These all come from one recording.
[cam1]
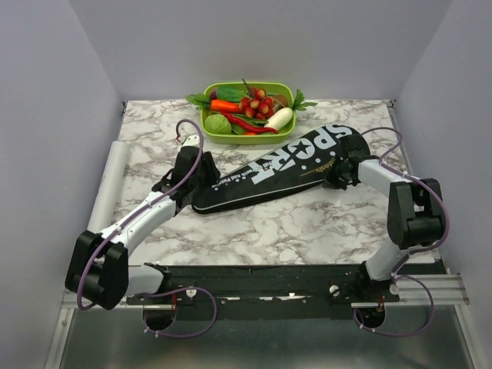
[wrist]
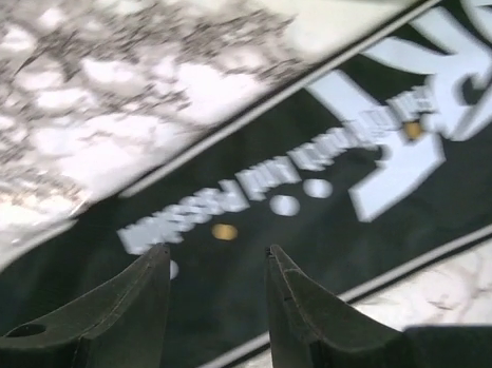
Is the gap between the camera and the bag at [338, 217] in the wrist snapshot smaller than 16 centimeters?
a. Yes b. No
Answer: b
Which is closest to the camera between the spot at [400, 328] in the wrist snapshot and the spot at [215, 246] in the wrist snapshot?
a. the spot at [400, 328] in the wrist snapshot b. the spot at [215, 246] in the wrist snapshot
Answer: b
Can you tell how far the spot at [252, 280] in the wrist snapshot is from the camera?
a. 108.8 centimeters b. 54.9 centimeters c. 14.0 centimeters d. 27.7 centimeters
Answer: d
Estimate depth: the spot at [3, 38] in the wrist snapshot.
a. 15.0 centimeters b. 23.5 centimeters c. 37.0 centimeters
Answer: b
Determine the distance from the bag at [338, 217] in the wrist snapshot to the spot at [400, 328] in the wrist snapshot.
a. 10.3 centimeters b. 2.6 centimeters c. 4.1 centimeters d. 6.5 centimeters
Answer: a
